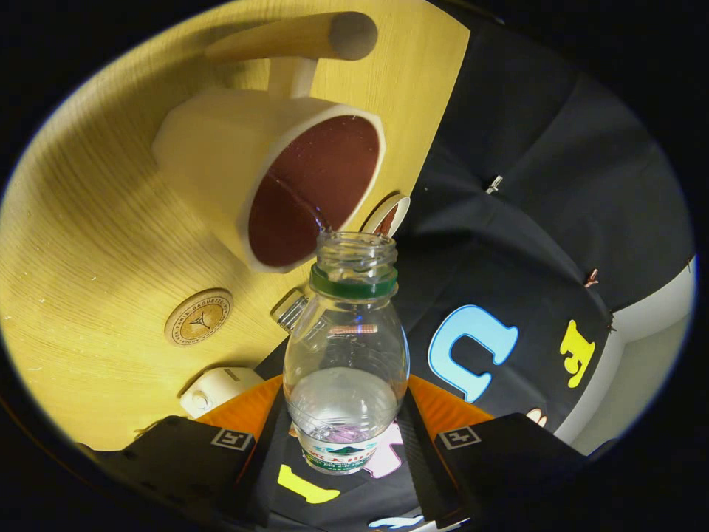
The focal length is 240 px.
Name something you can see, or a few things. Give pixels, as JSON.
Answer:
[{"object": "green neck ring", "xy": [354, 289]}, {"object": "round wooden bar", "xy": [303, 37]}, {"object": "pale wood bench", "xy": [81, 244]}]

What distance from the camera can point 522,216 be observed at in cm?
84.8

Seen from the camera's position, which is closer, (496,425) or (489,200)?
(496,425)

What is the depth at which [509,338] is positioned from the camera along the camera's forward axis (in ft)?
2.249

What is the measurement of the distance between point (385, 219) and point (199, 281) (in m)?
0.451

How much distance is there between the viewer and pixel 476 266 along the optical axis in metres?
0.808

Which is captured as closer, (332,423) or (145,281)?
(332,423)

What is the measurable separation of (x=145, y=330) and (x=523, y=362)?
39.64 inches

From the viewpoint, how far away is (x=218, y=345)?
0.345 meters

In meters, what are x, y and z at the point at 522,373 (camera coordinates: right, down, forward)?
(0.613, 0.432, 0.632)

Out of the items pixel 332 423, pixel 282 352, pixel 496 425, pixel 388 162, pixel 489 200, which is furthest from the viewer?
pixel 489 200

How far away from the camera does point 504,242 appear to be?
2.896ft

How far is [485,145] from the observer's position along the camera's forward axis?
0.770 m

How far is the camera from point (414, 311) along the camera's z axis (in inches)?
27.79

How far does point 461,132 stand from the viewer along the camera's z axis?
0.785m

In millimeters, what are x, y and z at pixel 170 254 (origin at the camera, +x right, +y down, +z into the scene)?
(-148, -13, 156)

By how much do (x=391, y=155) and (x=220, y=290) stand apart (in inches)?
14.23

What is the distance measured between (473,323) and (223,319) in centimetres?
71.3
